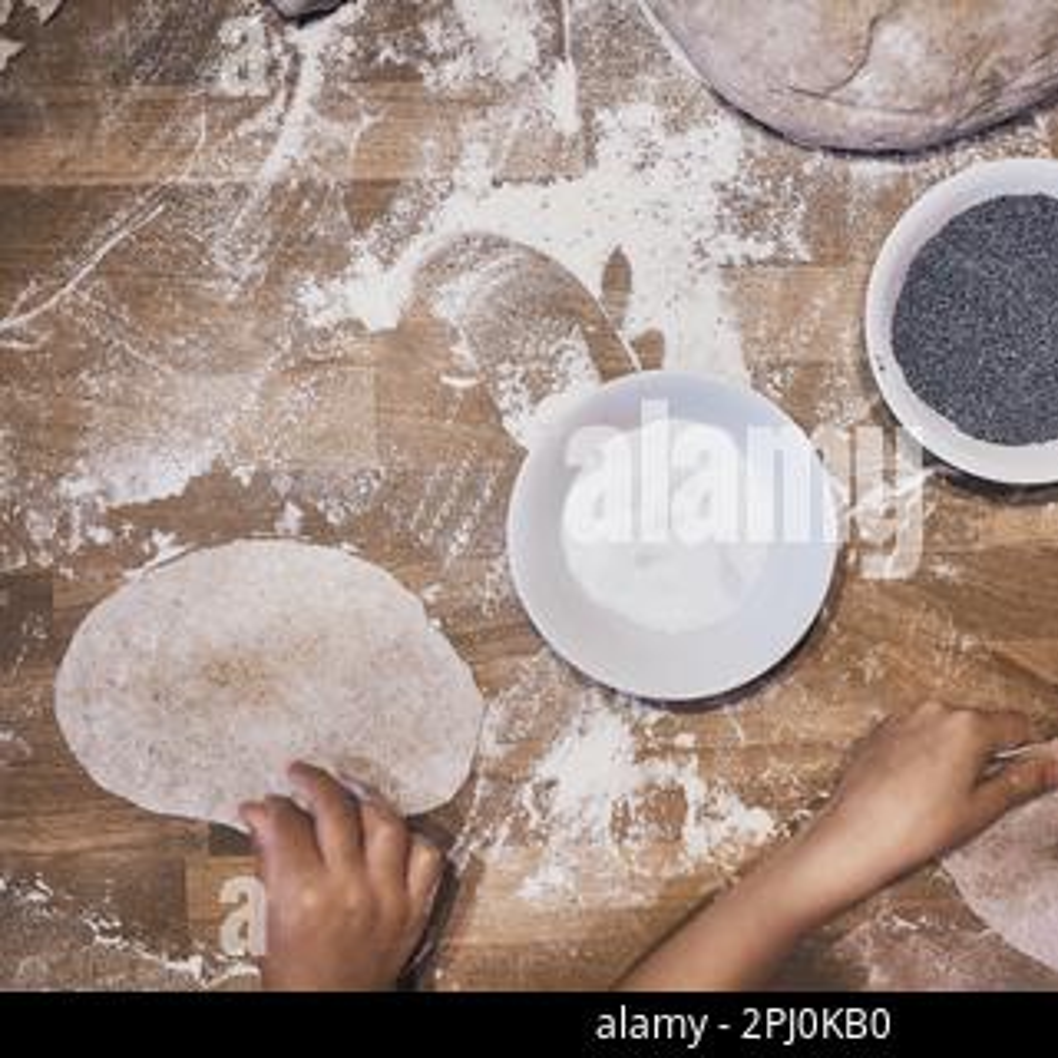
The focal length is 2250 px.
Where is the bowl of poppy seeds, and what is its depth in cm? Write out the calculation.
Pixel: (1026, 322)
Opposite edges: (1006, 163), (1046, 484)
Apparent size = √((1046 − 1006)² + (484 − 163)²) = 323 px
Real size ≈ 13.8 cm
Distance = focal length × real size / apparent size = 2250 × 13.8 / 323 = 96.1 cm
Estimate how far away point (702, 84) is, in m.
0.99
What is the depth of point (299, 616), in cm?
98.1
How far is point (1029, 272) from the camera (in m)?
0.96
